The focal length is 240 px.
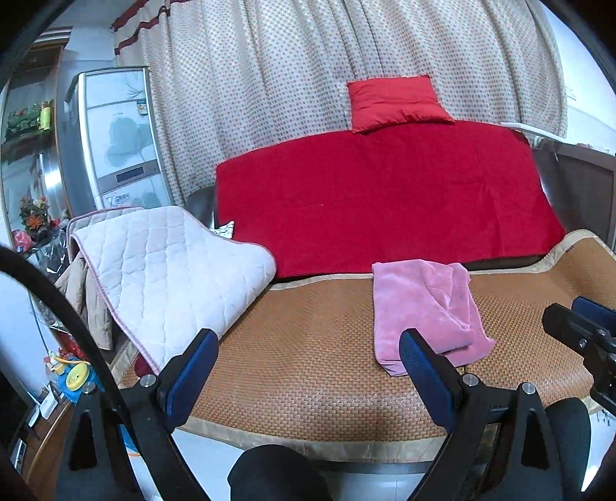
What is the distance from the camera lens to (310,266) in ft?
2.608

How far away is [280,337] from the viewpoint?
1.778 feet

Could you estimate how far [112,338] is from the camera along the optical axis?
1.871ft

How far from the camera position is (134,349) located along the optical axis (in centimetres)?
60.1

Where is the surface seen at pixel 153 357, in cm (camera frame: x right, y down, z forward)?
(-31.9, 19.4, 38.5)

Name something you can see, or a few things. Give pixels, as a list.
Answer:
- red blanket (385, 199)
- woven rattan mat (314, 340)
- refrigerator (115, 134)
- dotted curtain (289, 69)
- red cushion (394, 102)

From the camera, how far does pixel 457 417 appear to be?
60 millimetres

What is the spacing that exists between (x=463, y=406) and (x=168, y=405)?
4.30 inches

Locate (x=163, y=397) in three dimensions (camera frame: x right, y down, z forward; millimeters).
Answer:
(-53, 49, 65)

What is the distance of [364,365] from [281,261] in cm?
50.4

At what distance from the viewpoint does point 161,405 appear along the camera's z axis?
63 mm

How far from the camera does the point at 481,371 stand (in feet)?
0.939

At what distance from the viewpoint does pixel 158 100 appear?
97.1cm
